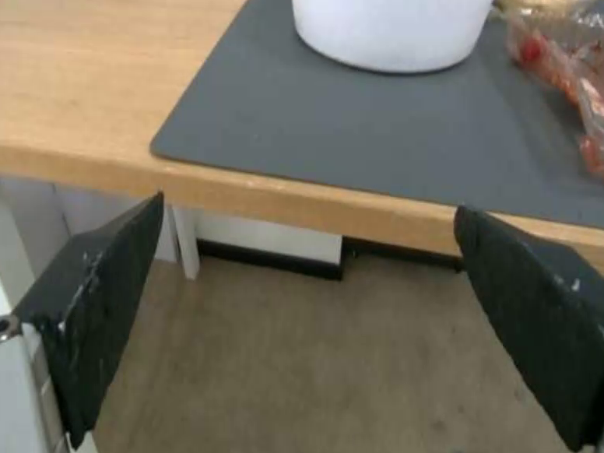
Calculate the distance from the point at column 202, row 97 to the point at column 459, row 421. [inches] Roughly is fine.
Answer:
37
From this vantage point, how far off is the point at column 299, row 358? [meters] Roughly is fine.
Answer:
1.07
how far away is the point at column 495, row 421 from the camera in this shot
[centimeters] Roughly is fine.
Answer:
99
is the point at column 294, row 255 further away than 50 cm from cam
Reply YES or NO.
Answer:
YES.
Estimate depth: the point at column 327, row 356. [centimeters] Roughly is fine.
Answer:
108
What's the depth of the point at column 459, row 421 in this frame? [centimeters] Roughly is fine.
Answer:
98
